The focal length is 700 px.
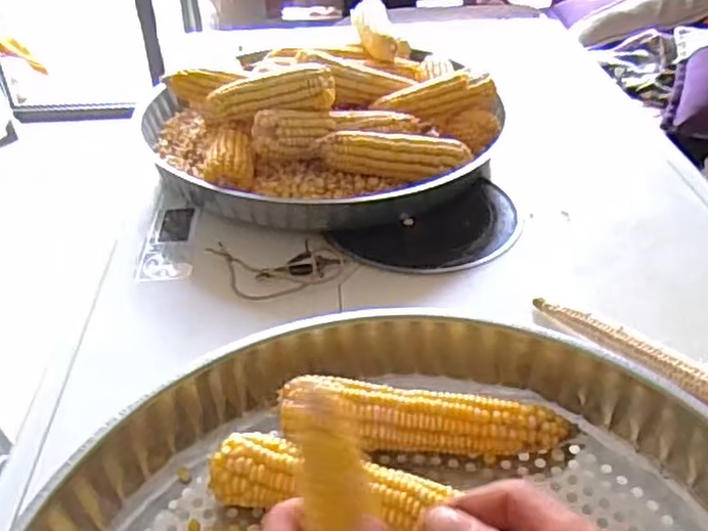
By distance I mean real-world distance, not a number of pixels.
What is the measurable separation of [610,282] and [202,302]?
41.2cm

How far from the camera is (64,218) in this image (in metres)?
1.993

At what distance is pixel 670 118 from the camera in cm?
145.2

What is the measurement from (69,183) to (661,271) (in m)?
1.829

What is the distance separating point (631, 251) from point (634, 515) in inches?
12.84

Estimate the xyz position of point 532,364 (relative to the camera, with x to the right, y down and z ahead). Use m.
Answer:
(0.144, 0.080, 0.560)

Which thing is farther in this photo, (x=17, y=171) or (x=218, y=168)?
(x=17, y=171)

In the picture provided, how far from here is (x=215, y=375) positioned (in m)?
0.546

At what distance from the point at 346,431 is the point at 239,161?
1.584ft

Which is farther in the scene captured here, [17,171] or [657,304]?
[17,171]

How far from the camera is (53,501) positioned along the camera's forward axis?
447 millimetres

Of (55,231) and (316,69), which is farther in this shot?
(55,231)

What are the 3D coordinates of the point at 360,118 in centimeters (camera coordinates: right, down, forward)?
(0.8, -17.1, 80.7)

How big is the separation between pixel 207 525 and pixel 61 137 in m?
1.954

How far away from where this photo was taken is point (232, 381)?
1.818 feet

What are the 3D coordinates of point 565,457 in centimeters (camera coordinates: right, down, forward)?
(15.9, 14.5, 52.5)

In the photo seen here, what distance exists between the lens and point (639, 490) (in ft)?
1.633

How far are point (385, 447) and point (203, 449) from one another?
140 mm

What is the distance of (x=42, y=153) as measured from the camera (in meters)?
2.132

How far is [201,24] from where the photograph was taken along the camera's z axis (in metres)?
2.234

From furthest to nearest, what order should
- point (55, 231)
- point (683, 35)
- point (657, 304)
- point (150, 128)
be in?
1. point (55, 231)
2. point (683, 35)
3. point (150, 128)
4. point (657, 304)

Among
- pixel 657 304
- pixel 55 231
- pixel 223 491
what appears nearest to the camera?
pixel 223 491

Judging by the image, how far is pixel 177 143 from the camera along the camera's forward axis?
919 millimetres
